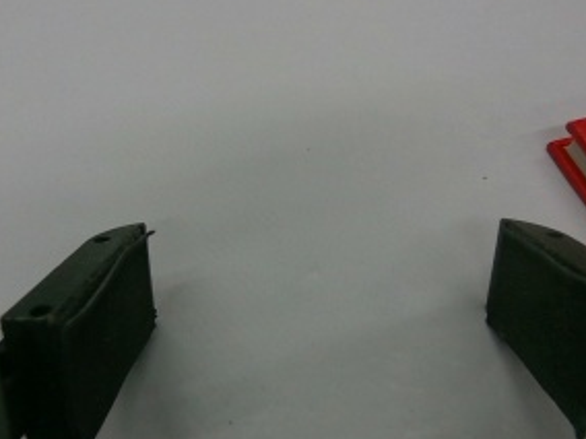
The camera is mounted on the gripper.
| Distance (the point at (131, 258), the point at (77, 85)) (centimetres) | 8.8 |
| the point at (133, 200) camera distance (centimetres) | 11.8 |
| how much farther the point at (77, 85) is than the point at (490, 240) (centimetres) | 2.9 |
